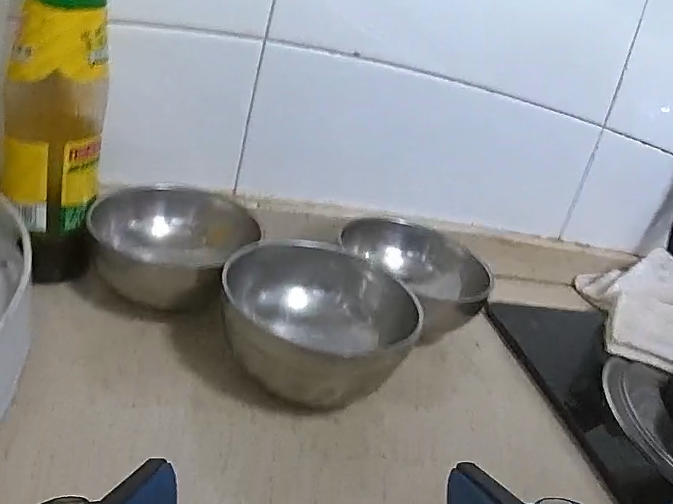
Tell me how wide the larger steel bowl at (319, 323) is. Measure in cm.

10.7 cm

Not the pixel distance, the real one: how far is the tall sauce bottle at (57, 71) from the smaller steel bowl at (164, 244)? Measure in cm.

14.3 cm

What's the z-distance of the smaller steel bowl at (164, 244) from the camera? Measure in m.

0.398 m

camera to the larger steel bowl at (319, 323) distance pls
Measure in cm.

35.8 cm

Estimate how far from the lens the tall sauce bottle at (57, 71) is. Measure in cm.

29.4 cm

